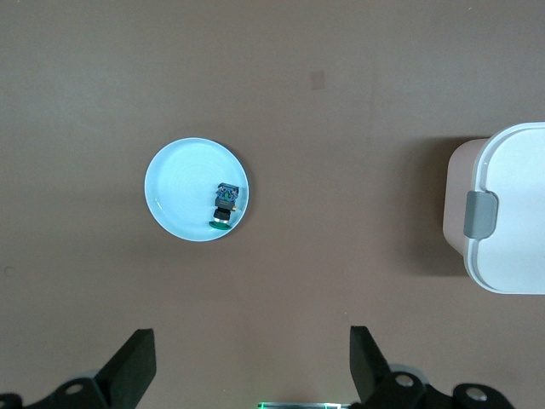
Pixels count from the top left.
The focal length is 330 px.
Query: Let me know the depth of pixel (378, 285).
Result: 62.4 cm.
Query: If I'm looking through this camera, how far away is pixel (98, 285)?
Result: 64.2 cm.
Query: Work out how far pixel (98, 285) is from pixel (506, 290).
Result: 69.8 cm.
